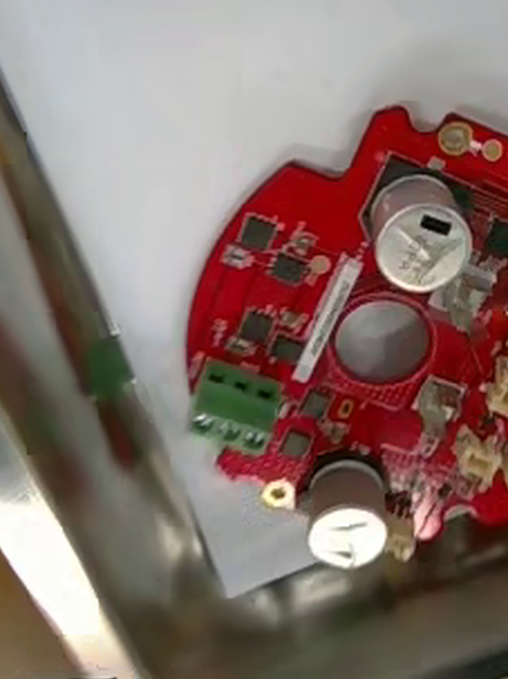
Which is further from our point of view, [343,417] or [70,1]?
[343,417]

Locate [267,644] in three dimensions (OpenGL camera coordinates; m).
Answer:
(0.003, -0.067, -0.199)

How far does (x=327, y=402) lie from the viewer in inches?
6.97

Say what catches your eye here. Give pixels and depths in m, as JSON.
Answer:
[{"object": "metal tray", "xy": [484, 648], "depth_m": 0.188}, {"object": "round red circuit board", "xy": [417, 332], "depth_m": 0.171}]

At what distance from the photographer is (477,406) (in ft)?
0.576

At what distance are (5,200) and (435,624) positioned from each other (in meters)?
0.126

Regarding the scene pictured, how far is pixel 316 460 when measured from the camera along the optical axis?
0.606ft

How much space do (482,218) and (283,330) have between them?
1.70 inches

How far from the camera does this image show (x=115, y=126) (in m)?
0.150

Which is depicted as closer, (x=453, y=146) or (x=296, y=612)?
(x=453, y=146)

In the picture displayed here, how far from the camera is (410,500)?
0.188 m

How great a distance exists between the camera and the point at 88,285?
0.542 feet

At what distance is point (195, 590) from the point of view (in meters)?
0.198

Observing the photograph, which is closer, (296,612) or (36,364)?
(36,364)

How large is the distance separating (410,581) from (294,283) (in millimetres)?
80

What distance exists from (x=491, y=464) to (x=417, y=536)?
2.6cm

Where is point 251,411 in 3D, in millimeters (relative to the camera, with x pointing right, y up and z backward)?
(0, -13, -169)

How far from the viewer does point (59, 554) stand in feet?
0.523
